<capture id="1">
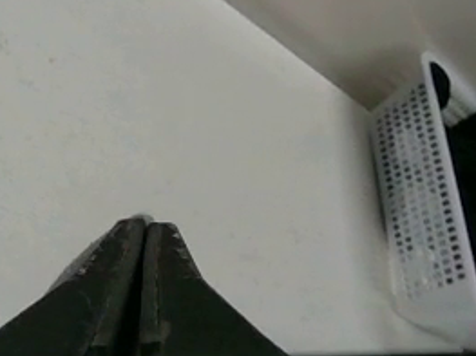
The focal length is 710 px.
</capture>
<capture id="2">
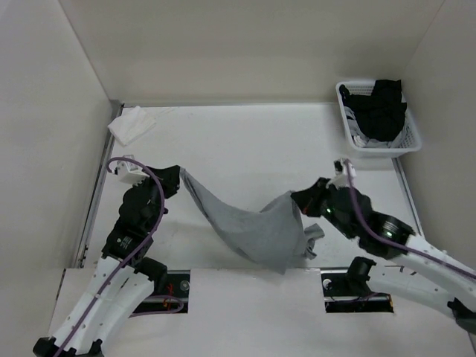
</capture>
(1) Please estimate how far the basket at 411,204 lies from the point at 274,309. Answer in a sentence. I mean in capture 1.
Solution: I get 26.5cm.
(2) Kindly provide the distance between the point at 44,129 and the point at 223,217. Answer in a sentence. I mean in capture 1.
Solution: I get 18.8cm.
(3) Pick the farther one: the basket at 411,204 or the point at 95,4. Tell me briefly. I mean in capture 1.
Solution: the basket at 411,204
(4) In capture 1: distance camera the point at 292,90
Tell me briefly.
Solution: About 79.1cm.
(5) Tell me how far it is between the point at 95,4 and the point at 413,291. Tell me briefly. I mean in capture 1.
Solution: 45.4cm
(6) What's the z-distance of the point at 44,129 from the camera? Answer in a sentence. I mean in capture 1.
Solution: The camera is 48.4cm from the point at 44,129.
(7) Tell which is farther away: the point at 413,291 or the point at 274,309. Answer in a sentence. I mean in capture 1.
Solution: The farther one is the point at 413,291.
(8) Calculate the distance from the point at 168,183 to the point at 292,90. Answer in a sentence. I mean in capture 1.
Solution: I'd say 26.9cm.
